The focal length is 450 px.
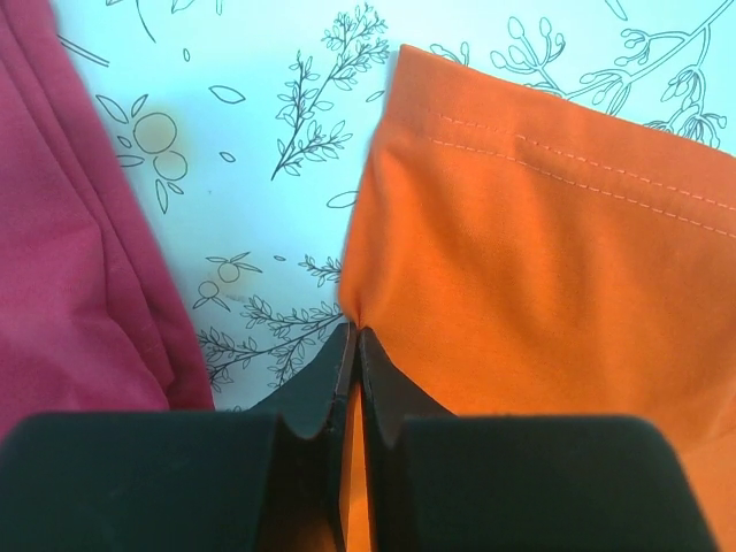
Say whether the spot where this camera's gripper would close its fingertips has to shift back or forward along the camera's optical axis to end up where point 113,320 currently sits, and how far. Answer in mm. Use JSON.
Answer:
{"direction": "back", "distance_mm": 23}

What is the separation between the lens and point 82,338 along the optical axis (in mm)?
118

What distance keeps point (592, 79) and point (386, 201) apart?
0.233 ft

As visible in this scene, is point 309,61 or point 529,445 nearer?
point 529,445

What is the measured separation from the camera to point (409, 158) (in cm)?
13.1

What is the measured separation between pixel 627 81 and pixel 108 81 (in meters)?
0.151

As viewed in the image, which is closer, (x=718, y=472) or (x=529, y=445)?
(x=529, y=445)

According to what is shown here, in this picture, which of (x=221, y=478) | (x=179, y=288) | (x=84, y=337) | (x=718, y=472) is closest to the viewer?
(x=221, y=478)

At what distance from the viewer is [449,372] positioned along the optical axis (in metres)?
0.151

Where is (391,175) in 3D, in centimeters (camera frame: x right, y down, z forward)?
(1.0, -3.1, 13.2)

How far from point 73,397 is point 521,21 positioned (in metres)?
0.168

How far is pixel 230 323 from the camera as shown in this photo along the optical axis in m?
0.148

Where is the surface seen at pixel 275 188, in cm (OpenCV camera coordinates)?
(-2.5, -2.8, 13.7)

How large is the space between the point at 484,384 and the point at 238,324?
85 mm

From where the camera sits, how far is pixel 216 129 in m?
0.131

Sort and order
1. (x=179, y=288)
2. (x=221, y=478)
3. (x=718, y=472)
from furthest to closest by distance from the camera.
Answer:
(x=718, y=472) > (x=179, y=288) > (x=221, y=478)

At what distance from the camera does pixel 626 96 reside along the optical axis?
134mm

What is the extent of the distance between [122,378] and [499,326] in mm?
113

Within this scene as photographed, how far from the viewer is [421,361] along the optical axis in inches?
5.88

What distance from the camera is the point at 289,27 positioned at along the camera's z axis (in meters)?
0.124

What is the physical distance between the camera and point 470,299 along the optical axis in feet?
0.468

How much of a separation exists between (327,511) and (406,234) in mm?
90

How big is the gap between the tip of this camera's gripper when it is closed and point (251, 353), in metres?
0.036

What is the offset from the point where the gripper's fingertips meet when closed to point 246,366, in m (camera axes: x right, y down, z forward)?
(-0.037, 0.011, 0.004)

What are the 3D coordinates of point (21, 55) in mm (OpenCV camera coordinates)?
(-86, -57, 113)

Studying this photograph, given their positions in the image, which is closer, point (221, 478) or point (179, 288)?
point (221, 478)

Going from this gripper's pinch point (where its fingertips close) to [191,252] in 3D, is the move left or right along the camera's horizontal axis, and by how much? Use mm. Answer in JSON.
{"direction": "left", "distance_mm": 51}
